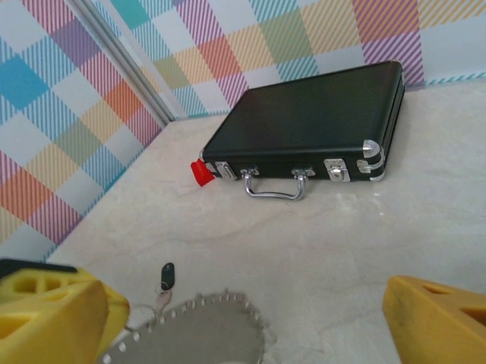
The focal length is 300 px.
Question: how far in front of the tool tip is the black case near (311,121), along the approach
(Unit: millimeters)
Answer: 362 millimeters

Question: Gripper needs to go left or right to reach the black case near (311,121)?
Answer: right

